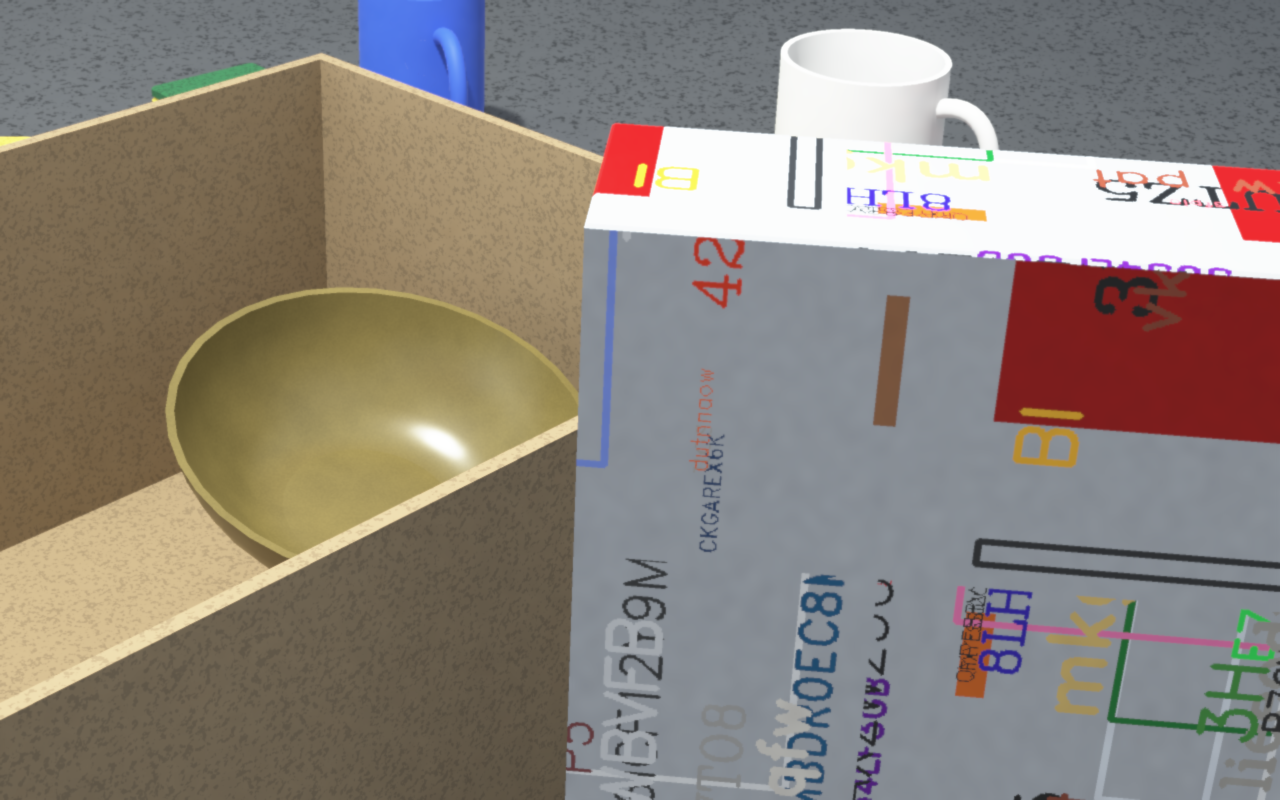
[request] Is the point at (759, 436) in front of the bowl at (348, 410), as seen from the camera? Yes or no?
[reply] Yes
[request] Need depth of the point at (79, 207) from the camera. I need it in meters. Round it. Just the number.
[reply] 0.82
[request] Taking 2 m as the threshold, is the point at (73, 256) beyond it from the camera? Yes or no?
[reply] No
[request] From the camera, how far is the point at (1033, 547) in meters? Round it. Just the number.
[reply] 0.45
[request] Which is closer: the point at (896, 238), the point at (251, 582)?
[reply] point at (896, 238)
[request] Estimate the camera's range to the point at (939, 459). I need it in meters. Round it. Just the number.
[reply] 0.44
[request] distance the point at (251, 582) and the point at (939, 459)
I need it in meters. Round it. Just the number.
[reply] 0.19
